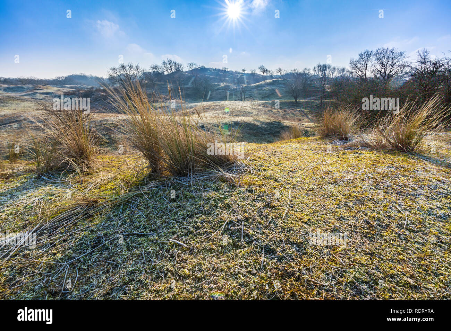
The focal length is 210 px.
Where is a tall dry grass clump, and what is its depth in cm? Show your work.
Position in the image: (166, 133)
Endpoints: (105, 88), (221, 166)
Size in pixels = √((221 − 105)² + (166 − 88)²) = 140 px
Actual size ≈ 115.0 cm
Distance = focal length × actual size ÷ size in pixels = 210 × 115.0 ÷ 140 = 172.5 cm
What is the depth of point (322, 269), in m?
1.174
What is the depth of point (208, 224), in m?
1.384
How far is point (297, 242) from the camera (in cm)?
127.7
